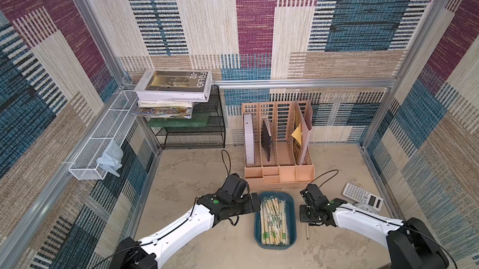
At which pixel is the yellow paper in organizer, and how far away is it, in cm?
(297, 134), 90.8 cm
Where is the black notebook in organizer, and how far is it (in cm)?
(266, 134), 104.4 cm
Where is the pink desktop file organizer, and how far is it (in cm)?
(277, 145), 124.7 cm
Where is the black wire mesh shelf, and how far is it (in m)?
(209, 136), 1.227 m
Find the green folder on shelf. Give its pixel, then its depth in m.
(197, 119), 1.025 m
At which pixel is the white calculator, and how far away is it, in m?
(356, 194), 1.017 m
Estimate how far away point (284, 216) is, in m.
0.940
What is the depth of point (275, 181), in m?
1.033
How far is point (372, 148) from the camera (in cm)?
120.6
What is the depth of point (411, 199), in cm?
92.0
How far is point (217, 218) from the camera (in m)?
0.588
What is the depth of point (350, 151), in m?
1.228
